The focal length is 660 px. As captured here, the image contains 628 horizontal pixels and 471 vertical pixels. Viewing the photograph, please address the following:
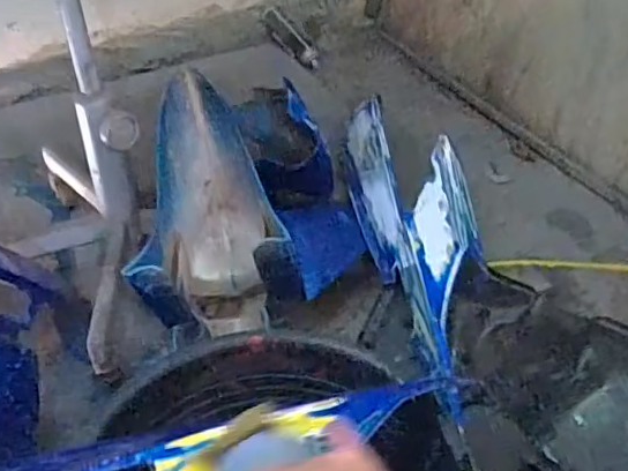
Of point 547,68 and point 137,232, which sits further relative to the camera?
point 547,68

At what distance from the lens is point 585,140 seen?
1241 millimetres

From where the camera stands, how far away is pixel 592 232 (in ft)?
3.726

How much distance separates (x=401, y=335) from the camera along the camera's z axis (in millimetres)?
891

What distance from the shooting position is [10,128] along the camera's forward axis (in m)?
1.520

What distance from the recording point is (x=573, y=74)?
1.240 metres

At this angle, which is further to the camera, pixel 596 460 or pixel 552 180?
pixel 552 180

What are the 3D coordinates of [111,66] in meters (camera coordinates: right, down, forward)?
(-0.514, -0.429, 1.658)

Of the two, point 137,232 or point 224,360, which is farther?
point 137,232

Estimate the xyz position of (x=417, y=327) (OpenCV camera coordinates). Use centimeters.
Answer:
(12.7, 11.3, 81.9)

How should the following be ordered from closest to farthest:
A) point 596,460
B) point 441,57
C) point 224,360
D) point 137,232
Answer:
point 224,360, point 596,460, point 137,232, point 441,57

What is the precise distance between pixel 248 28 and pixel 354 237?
93.3 centimetres

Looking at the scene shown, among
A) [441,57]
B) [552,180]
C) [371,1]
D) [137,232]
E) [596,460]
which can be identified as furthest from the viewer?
[371,1]

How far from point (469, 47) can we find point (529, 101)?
216mm

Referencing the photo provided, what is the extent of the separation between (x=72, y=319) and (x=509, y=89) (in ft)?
3.129

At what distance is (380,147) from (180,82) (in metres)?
0.346

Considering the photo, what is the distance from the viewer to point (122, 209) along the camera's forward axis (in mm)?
968

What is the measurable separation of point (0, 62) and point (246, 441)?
4.971 ft

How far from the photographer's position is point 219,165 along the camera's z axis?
3.167 ft

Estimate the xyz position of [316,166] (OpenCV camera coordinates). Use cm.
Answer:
(0.4, -10.2, 98.5)

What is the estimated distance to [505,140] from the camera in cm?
134.8

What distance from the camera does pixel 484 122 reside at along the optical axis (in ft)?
4.507

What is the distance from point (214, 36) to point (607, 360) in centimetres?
127.9
